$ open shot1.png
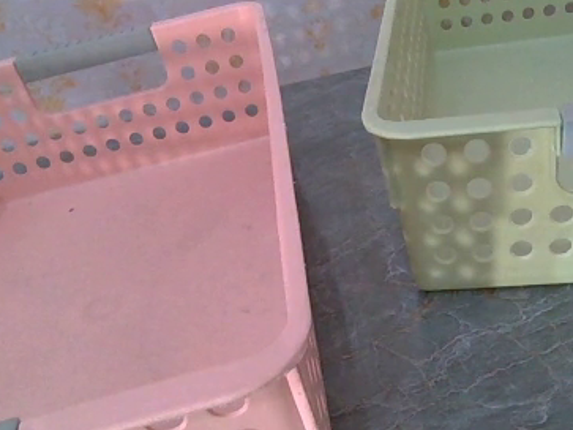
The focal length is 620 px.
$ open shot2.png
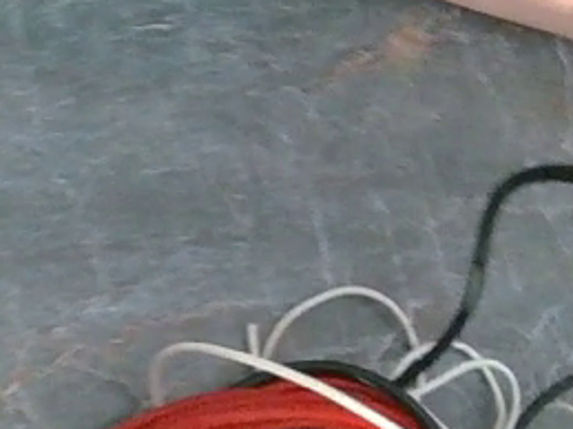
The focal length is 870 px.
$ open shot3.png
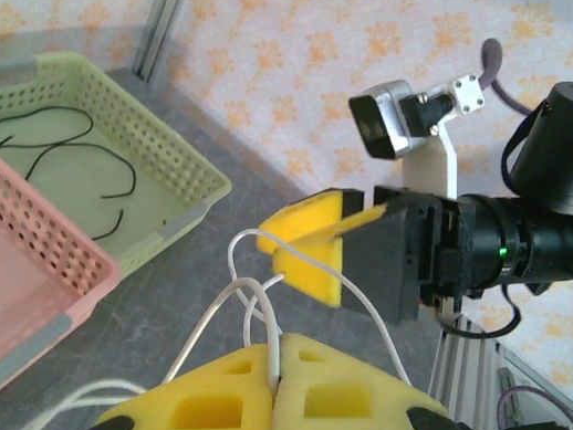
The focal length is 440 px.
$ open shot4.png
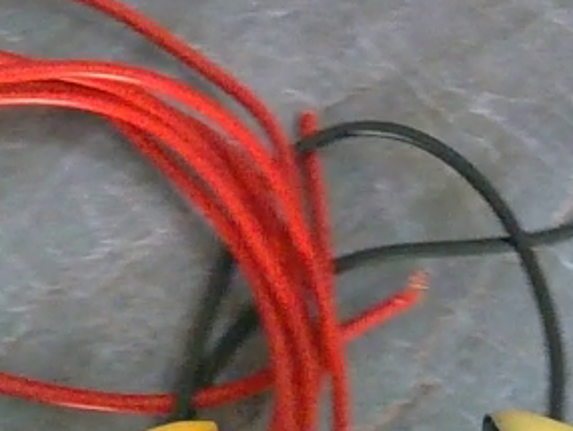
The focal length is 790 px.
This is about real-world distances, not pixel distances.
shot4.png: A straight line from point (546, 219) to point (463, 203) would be 2 cm long.
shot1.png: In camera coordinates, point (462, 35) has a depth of 45 cm.
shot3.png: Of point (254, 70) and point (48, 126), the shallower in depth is point (48, 126).
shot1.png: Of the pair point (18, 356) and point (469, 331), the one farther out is point (18, 356).
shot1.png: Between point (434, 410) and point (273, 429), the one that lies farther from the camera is point (434, 410).
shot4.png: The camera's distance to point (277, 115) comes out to 16 cm.
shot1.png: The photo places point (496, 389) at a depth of 21 cm.
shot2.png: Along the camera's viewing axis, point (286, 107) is 22 cm out.
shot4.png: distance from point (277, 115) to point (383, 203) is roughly 3 cm
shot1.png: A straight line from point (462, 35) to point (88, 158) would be 27 cm long.
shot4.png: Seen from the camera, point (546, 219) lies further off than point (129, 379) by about 3 cm.
